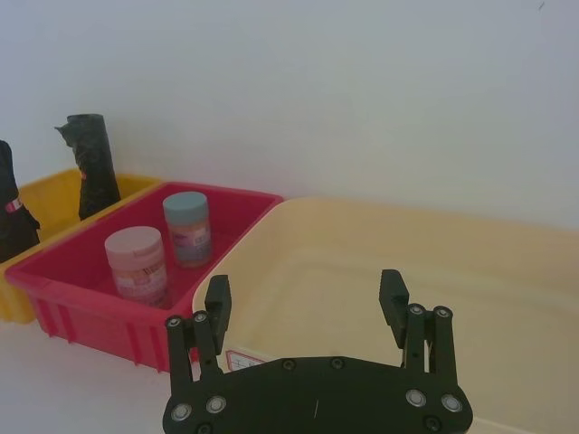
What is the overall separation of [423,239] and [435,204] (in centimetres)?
4.0

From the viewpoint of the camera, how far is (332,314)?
0.358m

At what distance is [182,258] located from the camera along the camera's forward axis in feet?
1.359

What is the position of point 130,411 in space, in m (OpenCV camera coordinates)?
(-0.117, 0.147, 0.265)

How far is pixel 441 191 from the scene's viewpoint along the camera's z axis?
1.246 feet

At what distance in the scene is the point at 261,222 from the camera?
380 millimetres

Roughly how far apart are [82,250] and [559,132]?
46.9 cm

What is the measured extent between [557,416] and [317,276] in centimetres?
23.5

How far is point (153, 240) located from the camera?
0.328 metres

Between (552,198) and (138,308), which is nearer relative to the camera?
(138,308)

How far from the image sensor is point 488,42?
0.292 meters

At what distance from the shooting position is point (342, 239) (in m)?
0.431

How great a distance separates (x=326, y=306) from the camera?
36.8 cm

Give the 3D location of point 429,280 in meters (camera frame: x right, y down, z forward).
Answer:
(0.157, 0.070, 0.391)

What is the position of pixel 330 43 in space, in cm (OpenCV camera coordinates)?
(4.2, -16.6, 33.9)

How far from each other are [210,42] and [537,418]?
456 millimetres

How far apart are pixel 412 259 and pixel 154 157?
373 millimetres

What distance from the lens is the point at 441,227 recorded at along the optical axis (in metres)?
0.384

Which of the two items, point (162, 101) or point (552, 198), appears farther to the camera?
point (162, 101)

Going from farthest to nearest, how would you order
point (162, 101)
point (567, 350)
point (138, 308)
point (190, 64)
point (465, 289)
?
point (162, 101) > point (190, 64) > point (465, 289) > point (567, 350) > point (138, 308)

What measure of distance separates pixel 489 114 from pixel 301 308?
25.6 cm

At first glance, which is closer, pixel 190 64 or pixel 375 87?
pixel 375 87

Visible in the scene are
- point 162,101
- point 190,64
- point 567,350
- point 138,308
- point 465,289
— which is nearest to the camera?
point 138,308
